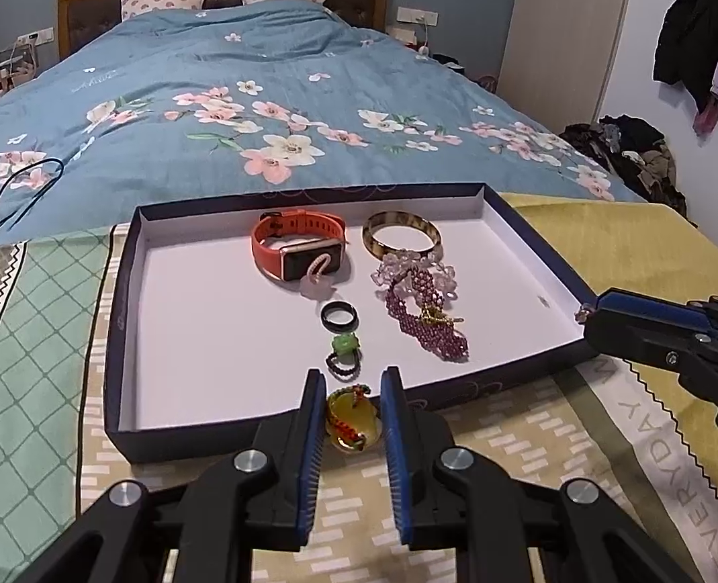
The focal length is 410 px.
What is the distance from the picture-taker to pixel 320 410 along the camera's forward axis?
0.10 m

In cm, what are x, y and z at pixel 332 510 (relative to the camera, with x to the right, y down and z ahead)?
(-1.1, 9.7, 16.5)

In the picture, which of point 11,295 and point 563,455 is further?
point 11,295

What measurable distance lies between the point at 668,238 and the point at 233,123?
25.32 inches

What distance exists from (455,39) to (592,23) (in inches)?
35.09

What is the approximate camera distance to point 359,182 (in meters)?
0.53

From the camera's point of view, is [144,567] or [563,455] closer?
[144,567]

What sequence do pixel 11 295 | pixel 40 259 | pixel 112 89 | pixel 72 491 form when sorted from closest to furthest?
pixel 72 491 → pixel 11 295 → pixel 40 259 → pixel 112 89

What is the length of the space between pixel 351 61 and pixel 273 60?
252 millimetres

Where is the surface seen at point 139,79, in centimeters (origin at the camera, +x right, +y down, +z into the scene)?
(-49.9, -47.8, 75.3)

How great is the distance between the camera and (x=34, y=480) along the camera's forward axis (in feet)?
0.46

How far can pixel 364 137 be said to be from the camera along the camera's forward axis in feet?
2.30

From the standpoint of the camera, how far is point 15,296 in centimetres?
22.3

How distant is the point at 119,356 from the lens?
18.2 cm

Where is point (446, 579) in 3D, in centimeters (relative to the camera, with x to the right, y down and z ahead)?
(3.8, 12.4, 14.4)

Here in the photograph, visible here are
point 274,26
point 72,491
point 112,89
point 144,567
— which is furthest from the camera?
point 274,26

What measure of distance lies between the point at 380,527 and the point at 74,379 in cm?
17.9

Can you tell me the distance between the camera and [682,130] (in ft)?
4.00

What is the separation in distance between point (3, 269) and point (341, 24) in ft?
5.99

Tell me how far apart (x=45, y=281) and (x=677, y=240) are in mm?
654

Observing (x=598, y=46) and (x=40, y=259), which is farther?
(x=598, y=46)

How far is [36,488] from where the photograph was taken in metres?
0.14

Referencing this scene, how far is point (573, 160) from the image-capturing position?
0.80m
